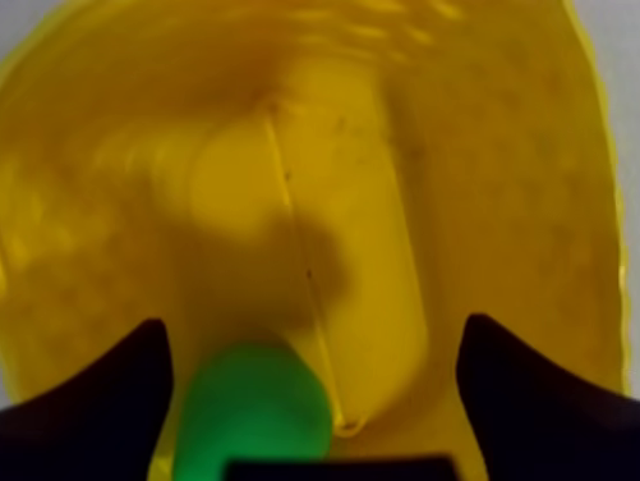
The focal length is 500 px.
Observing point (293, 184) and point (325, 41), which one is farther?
point (293, 184)

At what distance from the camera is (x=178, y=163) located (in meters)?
0.205

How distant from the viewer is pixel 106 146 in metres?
0.176

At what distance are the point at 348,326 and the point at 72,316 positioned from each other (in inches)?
4.81

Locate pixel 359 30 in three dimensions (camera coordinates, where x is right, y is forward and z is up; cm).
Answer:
(1.6, 18.4, 8.3)

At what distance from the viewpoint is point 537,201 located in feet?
0.519

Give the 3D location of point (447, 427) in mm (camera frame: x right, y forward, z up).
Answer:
(65, 232, -95)

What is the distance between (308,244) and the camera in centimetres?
22.0

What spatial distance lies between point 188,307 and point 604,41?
25.1 centimetres

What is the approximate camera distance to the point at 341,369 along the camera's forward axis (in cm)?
22.9

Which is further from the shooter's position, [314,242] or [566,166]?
[314,242]

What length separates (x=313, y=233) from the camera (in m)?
0.220

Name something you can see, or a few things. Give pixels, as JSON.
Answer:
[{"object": "green pear", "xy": [249, 407]}]

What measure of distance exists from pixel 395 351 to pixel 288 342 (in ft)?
0.167

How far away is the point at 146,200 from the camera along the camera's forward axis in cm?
19.8

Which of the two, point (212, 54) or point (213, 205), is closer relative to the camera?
point (212, 54)

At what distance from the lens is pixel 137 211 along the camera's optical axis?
0.194m

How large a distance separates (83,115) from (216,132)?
0.065 metres
